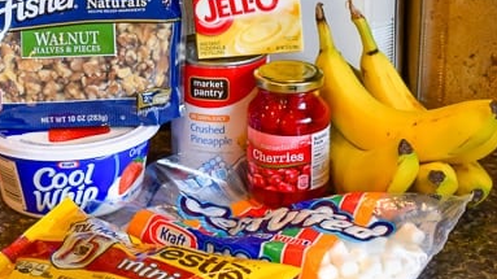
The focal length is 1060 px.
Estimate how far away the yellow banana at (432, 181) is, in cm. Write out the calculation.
Endpoints: (411, 187), (458, 187)
True size ≈ 4.6 cm
Size in pixels = 458 - 411 = 47 px
Distance = focal length × true size / size in pixels = 1060 × 4.6 / 47 = 103.7 cm
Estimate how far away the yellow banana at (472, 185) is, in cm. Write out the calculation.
Endpoints: (473, 161), (473, 206)
True size ≈ 4.5 cm
Size in pixels = 206 - 161 = 45 px
Distance = focal length × true size / size in pixels = 1060 × 4.5 / 45 = 106.0 cm
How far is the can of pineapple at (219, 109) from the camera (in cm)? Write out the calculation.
Endpoints: (223, 58), (197, 167)
True size ≈ 11.8 cm
Size in pixels = √((223 - 197)² + (167 - 58)²) = 112 px
Distance = focal length × true size / size in pixels = 1060 × 11.8 / 112 = 111.7 cm
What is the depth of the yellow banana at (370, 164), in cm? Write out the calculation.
Endpoints: (330, 160), (419, 161)
True size ≈ 8.9 cm
Size in pixels = √((419 - 330)² + (161 - 160)²) = 89 px
Distance = focal length × true size / size in pixels = 1060 × 8.9 / 89 = 106.0 cm
